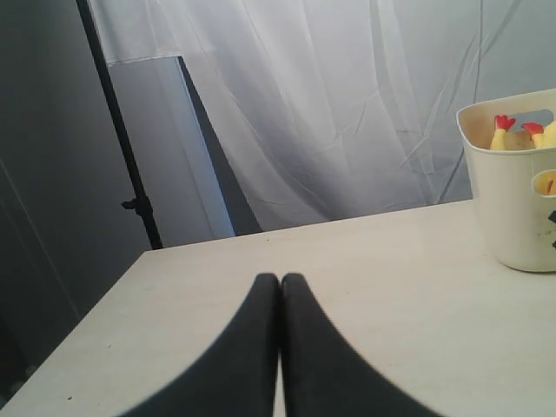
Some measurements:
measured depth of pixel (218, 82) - 90.3cm
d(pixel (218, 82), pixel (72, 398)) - 63.3cm
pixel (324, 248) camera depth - 64.4cm
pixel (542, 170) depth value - 41.3cm
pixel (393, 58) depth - 75.0cm
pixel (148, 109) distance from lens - 102.7cm
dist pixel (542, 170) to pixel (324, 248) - 31.3cm
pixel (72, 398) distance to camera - 46.7cm
